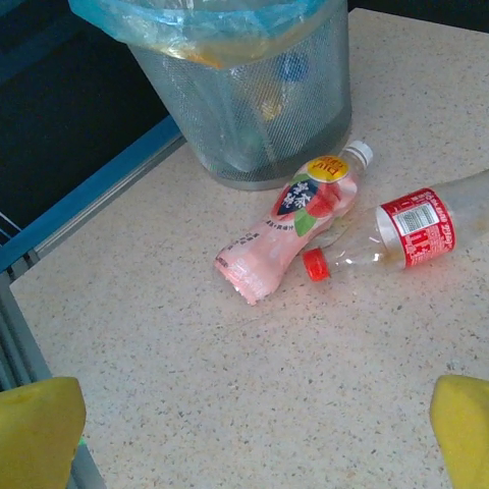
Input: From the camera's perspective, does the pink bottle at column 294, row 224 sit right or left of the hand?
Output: right
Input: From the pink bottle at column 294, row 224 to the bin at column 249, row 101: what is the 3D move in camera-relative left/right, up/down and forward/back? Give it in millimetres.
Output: left 43 mm / up 118 mm / forward 2 mm
